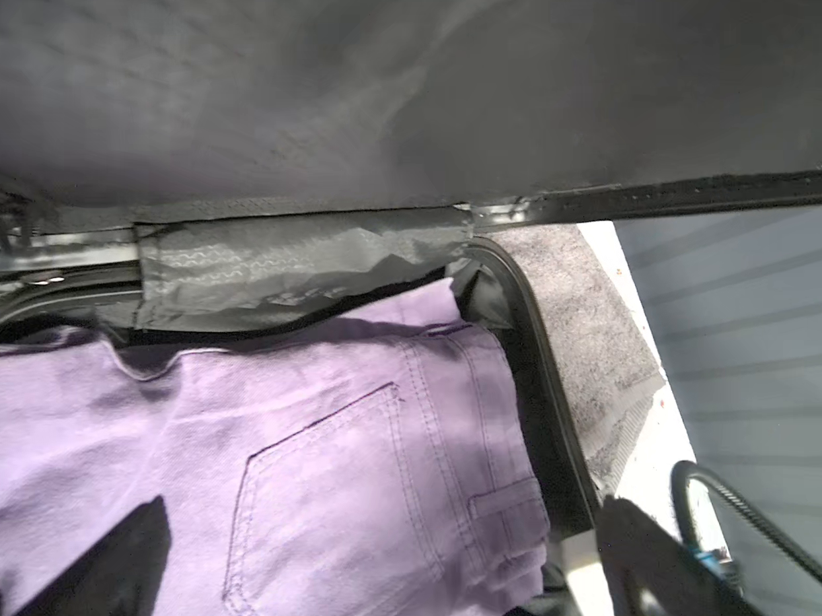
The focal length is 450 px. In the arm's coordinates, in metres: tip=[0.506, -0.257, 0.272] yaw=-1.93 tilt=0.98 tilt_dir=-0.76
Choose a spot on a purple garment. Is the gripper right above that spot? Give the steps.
Purple garment: at (330, 454)
Going straight down, the gripper lands at: (204, 499)
Offset right in the image ≈ 0.076 m
Offset up in the image ≈ 0.023 m
Image right, in the arm's axes = (cos(yaw), sin(yaw)) = (cos(-1.93), sin(-1.93)) = (-0.352, -0.936)
Image up, in the arm's axes = (-sin(yaw), cos(yaw)) = (0.936, -0.352)
Move = offset right · image right + offset up · image up = 0.076 · (-0.352, -0.936) + 0.023 · (0.936, -0.352) = (-0.005, -0.079) m
Goal = tip + move = (0.506, -0.257) + (-0.005, -0.079) = (0.501, -0.336) m
Distance to move = √((-0.005)² + (-0.079)²) = 0.079 m
Lined up (within 0.02 m)? 0.079 ≥ 0.02, so no
